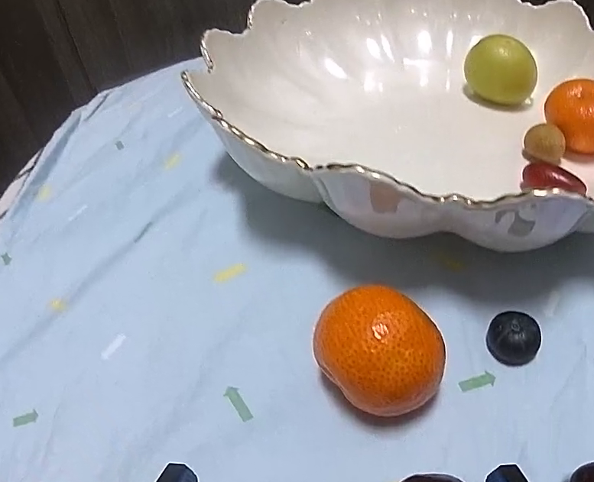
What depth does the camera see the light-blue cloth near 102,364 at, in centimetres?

18.8 centimetres.

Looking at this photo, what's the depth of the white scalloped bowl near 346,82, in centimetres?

31.9 centimetres.

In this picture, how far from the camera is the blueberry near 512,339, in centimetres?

16.0 centimetres.

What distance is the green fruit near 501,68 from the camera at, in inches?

10.4 inches.

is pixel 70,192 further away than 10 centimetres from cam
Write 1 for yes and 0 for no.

1

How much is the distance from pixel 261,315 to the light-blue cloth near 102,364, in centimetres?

7.4 centimetres.

